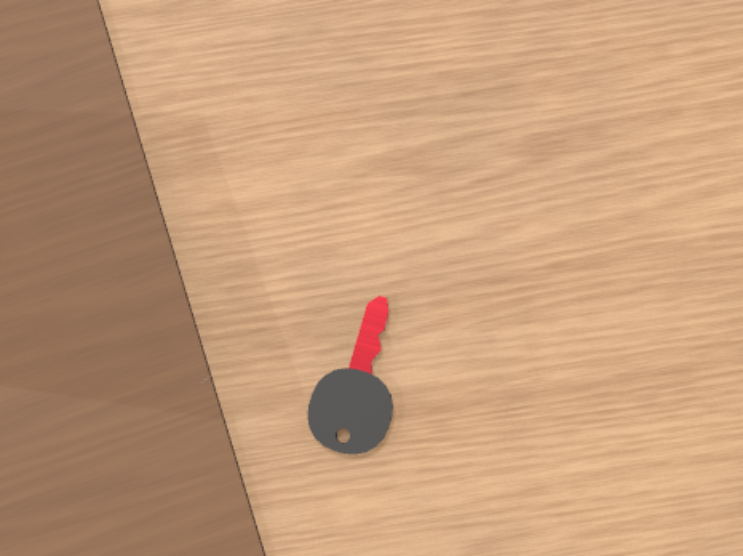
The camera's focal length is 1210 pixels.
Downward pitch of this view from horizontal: 83°
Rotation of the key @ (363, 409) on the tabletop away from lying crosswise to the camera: 74°
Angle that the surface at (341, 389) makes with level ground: 0°
